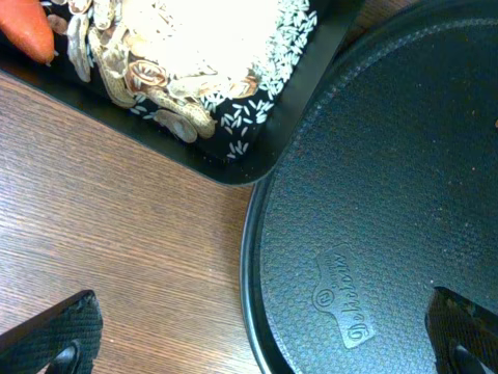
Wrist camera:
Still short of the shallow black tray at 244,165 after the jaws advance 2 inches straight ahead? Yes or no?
Yes

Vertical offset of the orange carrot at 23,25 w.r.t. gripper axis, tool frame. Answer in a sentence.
In the gripper's frame, the orange carrot at 23,25 sits relative to its pointing line, up or down, at 2.8 inches up.

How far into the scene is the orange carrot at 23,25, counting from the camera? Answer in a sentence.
The camera is separated from the orange carrot at 23,25 by 6.4 inches.

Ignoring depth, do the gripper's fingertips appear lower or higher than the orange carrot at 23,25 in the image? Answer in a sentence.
In the image, the gripper's fingertips appear lower than the orange carrot at 23,25.

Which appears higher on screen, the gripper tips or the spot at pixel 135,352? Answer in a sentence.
The gripper tips are higher in the photo.

